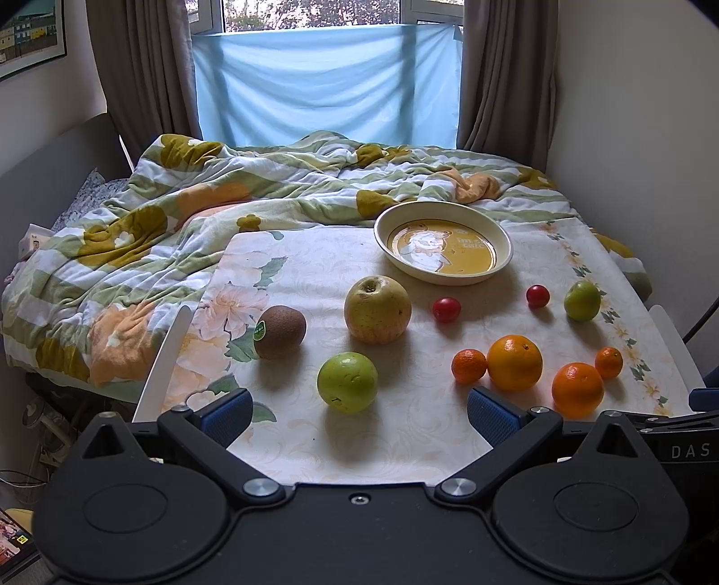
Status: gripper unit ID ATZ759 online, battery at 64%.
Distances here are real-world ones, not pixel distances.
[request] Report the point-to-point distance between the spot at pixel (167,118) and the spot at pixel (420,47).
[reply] About 120 centimetres, straight-line.
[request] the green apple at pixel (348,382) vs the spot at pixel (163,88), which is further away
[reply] The spot at pixel (163,88) is farther.
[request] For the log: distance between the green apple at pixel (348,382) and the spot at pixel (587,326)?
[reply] Straight line: 32 centimetres.
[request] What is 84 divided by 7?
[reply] 12
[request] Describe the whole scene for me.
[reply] A black two-jawed gripper is held over a table with a floral cover, where several round fruits and a pale bowl with a yellow inside are laid out. Behind the table is a bed with a rumpled green, white and orange patterned blanket. At the back, a window is partly covered by a light blue cloth and framed by dark curtains.
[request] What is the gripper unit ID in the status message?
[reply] ATZ759
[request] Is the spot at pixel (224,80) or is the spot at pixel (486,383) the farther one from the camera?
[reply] I think the spot at pixel (224,80).
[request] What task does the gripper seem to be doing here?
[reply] It seems to be getting ready to pick up fruit from the table, perhaps to put it in the bowl.
